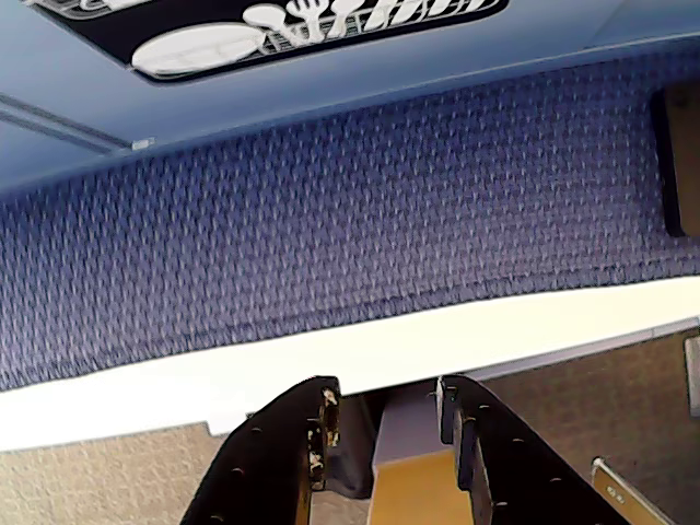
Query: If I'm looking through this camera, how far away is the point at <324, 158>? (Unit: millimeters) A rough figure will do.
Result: 311 millimetres
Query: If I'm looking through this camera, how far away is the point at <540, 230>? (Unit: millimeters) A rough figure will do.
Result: 317 millimetres
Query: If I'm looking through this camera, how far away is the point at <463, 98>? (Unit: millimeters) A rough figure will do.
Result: 307 millimetres
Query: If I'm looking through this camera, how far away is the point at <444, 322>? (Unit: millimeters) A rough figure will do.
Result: 337 millimetres
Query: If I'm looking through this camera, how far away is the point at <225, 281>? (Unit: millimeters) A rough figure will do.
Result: 320 millimetres
